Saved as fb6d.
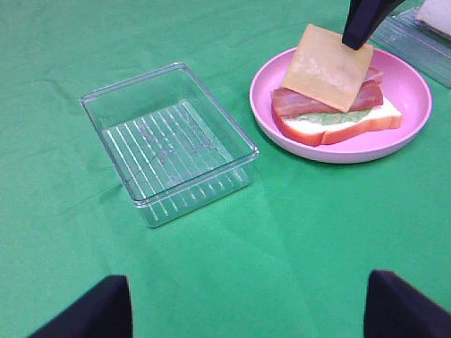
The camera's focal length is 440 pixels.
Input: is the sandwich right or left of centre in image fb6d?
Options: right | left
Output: right
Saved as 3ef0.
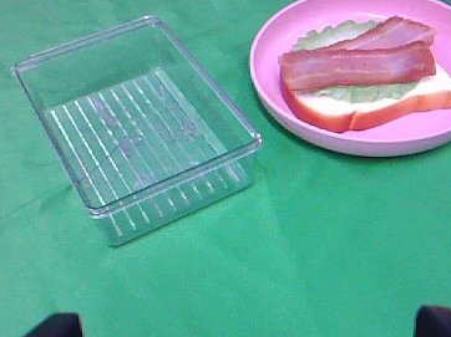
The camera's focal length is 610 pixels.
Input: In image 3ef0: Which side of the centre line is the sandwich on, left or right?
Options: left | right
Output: right
